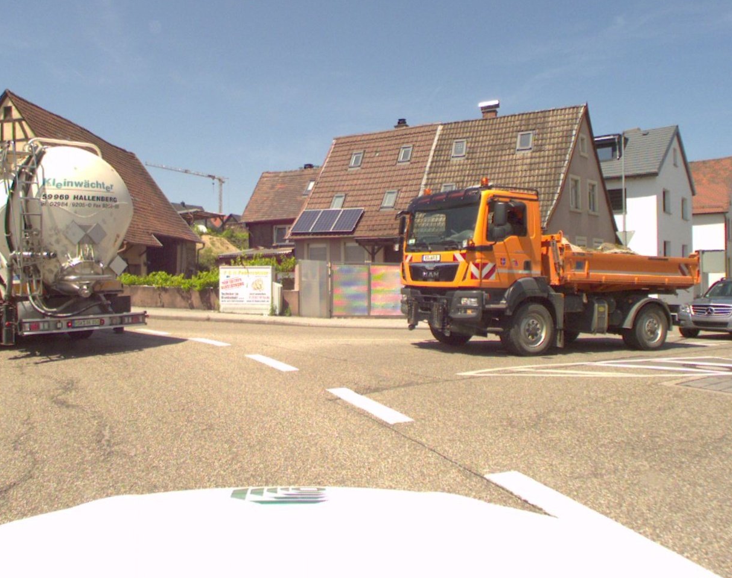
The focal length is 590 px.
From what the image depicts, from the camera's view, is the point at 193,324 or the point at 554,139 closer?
the point at 193,324

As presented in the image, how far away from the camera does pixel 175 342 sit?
11.2 metres

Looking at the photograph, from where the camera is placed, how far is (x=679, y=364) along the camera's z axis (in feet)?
35.1

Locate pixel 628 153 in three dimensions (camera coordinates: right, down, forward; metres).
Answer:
(13.61, -7.19, 33.77)

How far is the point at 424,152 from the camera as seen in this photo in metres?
26.6

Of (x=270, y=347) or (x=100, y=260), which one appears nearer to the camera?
(x=100, y=260)

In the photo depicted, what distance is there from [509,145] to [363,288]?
9.78 metres

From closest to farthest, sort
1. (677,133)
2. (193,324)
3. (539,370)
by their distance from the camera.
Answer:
(539,370) < (193,324) < (677,133)

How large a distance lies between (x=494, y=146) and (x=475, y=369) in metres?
18.5

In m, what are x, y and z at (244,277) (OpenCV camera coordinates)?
(-4.13, -0.36, 18.96)

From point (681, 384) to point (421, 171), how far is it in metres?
18.7

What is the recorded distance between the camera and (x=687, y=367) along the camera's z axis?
10.4 m

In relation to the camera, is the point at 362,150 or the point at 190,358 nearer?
the point at 190,358

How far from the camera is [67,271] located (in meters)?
9.09

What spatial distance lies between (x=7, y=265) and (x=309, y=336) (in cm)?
667

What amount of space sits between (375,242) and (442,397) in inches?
654

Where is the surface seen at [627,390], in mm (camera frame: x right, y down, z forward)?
(3124, 1219, 7921)

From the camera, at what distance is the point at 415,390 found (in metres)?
7.25

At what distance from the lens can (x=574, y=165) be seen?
24.3m

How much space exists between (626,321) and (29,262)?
36.5ft

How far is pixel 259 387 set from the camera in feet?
23.3

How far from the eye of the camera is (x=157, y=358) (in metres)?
9.28

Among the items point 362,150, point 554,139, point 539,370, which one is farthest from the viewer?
point 362,150
